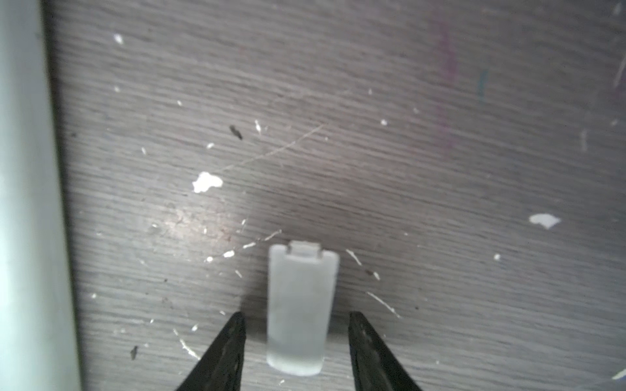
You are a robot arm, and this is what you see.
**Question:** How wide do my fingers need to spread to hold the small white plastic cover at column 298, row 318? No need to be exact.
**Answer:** 3 centimetres

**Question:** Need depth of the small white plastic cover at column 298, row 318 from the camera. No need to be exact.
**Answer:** 9 centimetres

